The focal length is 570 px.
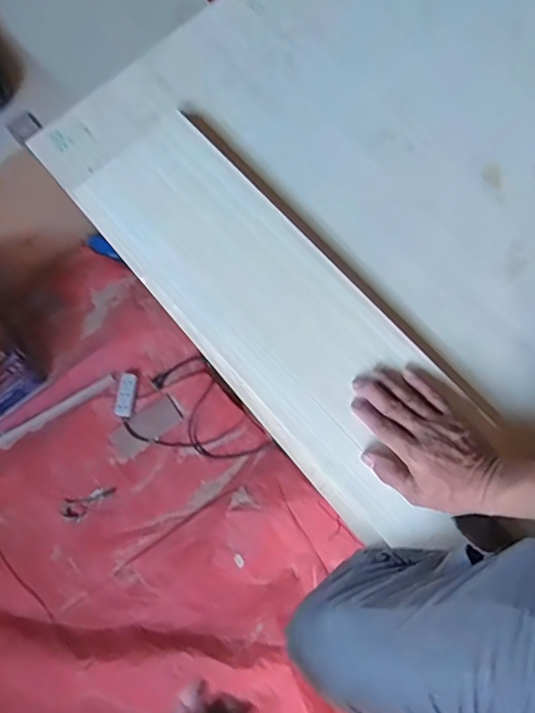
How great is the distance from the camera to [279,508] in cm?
138.9

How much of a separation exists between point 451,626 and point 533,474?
6.38 inches

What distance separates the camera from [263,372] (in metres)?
0.68

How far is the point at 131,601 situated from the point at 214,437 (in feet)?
1.44

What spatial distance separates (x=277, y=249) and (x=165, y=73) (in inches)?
12.79

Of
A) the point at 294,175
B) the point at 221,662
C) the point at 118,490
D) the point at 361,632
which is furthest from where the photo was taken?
the point at 118,490

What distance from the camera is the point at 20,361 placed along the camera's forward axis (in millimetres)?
1379

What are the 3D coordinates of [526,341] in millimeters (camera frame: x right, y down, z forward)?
(304, -17, 665)

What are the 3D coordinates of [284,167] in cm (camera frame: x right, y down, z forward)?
(2.3, -25.2, 75.5)

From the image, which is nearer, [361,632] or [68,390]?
[361,632]

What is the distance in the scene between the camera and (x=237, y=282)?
0.71 metres

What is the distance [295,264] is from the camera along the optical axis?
0.71 meters

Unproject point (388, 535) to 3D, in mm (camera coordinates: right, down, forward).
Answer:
(133, 198, 626)

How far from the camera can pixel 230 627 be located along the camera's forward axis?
4.484 ft

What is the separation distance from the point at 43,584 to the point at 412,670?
1159 millimetres

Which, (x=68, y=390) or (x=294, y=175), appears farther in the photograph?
(x=68, y=390)

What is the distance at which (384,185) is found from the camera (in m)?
0.72

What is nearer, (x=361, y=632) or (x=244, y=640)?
(x=361, y=632)

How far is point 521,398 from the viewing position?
660 millimetres

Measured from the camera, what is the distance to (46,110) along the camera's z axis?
125.5 centimetres

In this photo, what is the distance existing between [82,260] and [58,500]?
2.109 feet

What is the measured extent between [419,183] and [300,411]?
1.092ft

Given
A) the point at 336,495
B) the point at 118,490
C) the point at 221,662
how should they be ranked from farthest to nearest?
the point at 118,490 → the point at 221,662 → the point at 336,495
